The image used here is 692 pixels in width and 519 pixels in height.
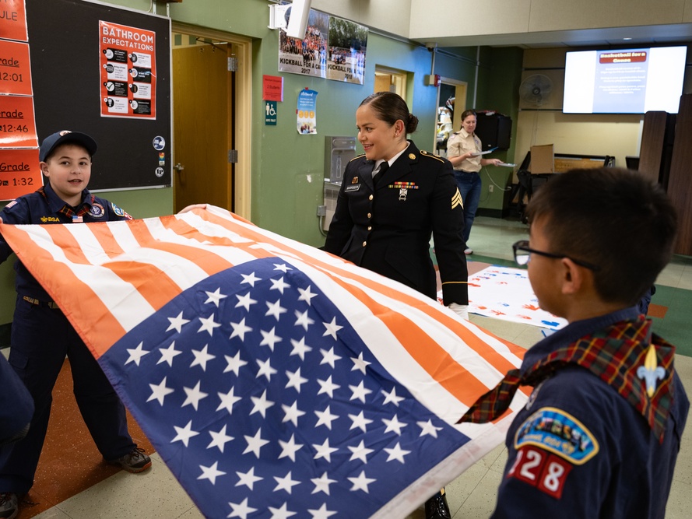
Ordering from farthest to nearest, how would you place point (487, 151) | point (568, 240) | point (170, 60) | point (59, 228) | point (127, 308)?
point (487, 151)
point (170, 60)
point (59, 228)
point (127, 308)
point (568, 240)

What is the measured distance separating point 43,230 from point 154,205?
2.37 metres

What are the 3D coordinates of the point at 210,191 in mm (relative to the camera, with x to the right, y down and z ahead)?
(-1284, -650, 5627)

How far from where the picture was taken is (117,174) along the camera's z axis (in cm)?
409

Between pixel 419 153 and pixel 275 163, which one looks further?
pixel 275 163

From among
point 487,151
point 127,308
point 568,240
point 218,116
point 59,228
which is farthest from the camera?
point 487,151

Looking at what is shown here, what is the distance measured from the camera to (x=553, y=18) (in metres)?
6.55

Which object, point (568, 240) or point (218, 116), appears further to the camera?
point (218, 116)

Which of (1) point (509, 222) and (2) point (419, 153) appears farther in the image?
(1) point (509, 222)

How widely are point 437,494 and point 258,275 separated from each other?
42.8 inches

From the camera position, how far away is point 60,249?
2015 mm

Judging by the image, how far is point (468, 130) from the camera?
22.7 feet

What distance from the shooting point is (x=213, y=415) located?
1.47 metres

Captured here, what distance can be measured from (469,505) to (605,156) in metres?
8.18

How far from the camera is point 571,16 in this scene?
646cm

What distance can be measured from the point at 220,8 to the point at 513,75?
6569 mm

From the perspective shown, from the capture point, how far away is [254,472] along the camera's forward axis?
1339mm

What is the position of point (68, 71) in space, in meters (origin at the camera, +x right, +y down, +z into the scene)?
(-1.74, -1.17, 3.71)

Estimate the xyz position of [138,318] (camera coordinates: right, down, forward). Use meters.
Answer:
(-0.59, 0.17, 1.68)

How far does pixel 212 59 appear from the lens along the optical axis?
211 inches

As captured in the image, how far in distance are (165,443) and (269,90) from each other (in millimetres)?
4467

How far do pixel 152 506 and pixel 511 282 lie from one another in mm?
4296

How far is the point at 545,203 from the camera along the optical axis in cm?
91
